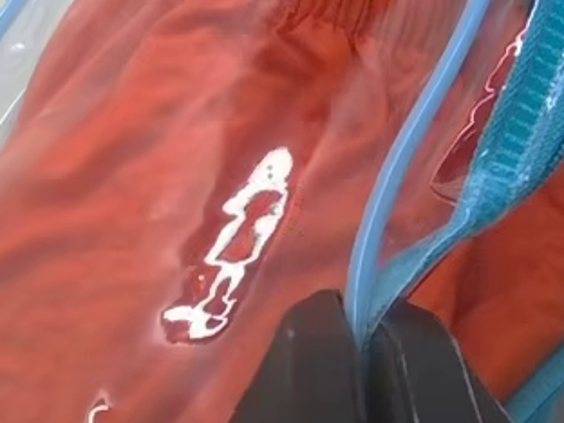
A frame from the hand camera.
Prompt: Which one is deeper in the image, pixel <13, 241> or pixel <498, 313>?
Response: pixel <13, 241>

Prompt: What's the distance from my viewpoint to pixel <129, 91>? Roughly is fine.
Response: 205 mm

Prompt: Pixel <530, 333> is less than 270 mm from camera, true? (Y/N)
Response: Y

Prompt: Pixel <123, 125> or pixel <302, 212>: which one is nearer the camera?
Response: pixel <302, 212>

